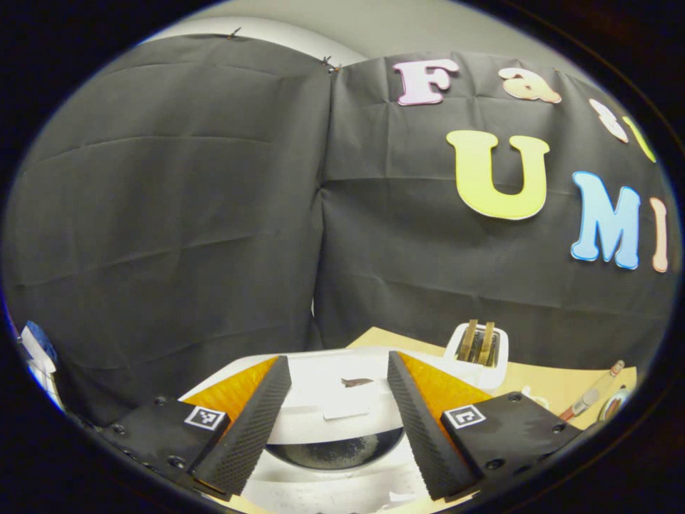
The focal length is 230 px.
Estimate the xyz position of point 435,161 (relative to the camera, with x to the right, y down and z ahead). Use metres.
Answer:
(0.311, -0.361, 0.653)

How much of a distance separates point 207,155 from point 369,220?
2.120 ft

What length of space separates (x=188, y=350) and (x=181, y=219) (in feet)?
1.775

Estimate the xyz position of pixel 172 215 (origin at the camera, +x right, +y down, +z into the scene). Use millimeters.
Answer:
(-536, -151, 562)

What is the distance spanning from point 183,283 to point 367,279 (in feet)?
2.208

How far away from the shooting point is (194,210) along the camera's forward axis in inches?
24.11

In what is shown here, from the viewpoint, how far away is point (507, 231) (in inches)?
21.98

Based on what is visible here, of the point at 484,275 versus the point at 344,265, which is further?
the point at 344,265

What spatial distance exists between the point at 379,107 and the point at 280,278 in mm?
884

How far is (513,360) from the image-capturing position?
557mm

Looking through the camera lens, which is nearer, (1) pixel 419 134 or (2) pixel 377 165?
(1) pixel 419 134

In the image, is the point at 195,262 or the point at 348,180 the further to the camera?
the point at 348,180

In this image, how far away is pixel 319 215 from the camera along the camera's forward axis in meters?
0.946

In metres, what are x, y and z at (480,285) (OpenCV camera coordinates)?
(0.443, 0.100, 0.629)

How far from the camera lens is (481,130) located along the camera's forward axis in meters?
0.534

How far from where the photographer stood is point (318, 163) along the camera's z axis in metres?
0.891

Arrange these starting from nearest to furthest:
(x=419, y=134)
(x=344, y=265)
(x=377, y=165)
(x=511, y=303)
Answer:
1. (x=511, y=303)
2. (x=419, y=134)
3. (x=377, y=165)
4. (x=344, y=265)

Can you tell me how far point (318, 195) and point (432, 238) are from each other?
0.516m

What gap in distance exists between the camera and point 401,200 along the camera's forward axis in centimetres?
74.9

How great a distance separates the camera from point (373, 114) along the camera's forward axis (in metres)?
0.740

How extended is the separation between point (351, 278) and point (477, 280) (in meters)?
0.482

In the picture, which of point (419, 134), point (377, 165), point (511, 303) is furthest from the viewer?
point (377, 165)

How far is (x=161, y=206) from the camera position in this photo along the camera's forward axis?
20.83 inches
